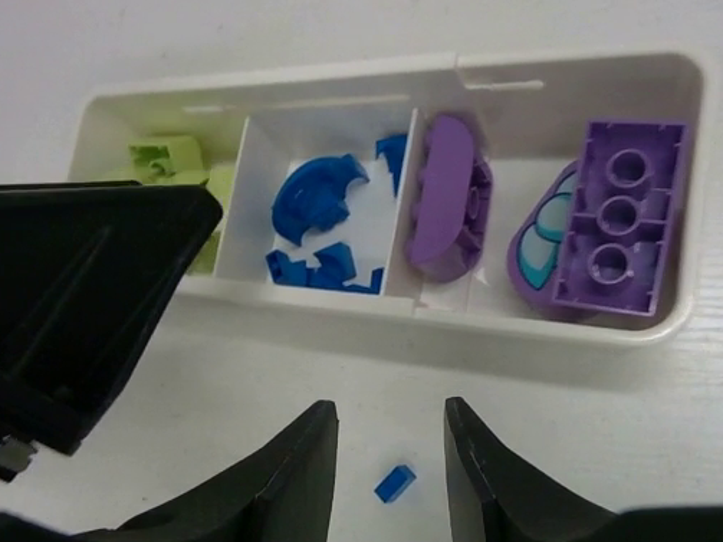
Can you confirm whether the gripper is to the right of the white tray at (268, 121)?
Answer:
Yes.
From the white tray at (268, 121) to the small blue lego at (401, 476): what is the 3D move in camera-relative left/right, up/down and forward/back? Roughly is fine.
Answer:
Right by 6 centimeters, down by 16 centimeters and back by 2 centimeters.
